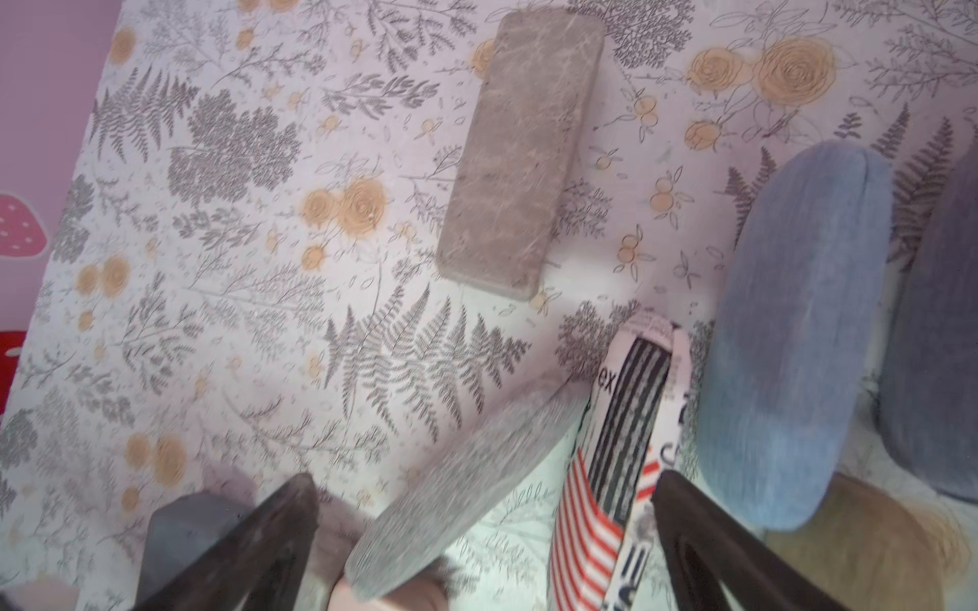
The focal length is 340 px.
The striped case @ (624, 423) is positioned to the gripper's right.
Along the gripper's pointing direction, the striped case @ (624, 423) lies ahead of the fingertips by 6 centimetres.
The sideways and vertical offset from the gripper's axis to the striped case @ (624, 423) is 7 centimetres to the right and 3 centimetres down.
